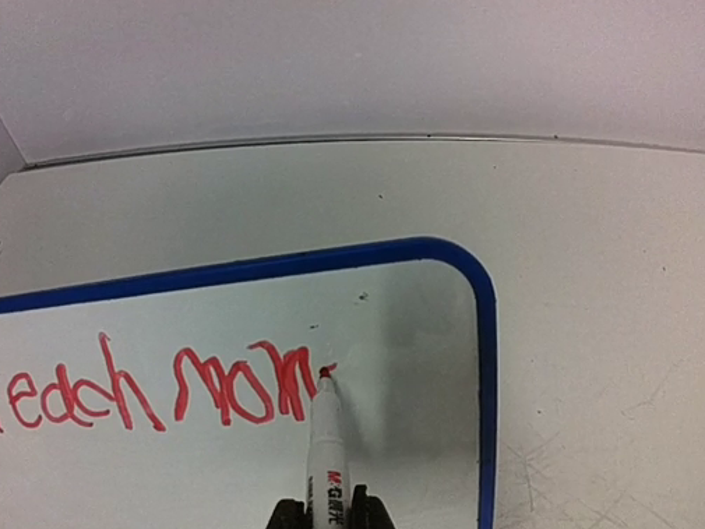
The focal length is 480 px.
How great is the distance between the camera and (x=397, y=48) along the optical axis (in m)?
0.487

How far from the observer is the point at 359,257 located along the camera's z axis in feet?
0.443

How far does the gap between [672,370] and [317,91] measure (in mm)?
467

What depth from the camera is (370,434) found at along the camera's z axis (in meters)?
0.149

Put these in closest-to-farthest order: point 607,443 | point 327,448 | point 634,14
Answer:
point 327,448
point 607,443
point 634,14

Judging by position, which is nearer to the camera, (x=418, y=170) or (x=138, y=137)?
(x=418, y=170)

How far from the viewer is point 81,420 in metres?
0.156

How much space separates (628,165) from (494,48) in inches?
7.35

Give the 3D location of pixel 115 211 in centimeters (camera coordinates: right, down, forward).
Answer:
(-28.0, -6.5, 52.1)

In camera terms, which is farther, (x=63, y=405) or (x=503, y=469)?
(x=503, y=469)

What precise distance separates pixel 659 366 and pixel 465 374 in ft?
0.804

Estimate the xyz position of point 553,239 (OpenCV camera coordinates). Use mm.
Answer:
(174, -22, 392)

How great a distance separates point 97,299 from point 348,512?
10.6cm

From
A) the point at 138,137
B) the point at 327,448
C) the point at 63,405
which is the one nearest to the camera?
the point at 327,448

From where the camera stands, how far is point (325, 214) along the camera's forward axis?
1.487 feet

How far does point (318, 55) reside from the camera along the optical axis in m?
0.509

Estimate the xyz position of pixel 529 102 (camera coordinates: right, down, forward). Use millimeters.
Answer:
(202, -184, 502)

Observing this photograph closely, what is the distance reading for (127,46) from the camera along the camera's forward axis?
53.0 centimetres

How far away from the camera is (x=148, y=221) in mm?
494

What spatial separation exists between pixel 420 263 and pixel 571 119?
1.540ft

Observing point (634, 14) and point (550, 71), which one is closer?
point (634, 14)

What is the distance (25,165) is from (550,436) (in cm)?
89.4

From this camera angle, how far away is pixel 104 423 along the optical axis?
0.509 ft
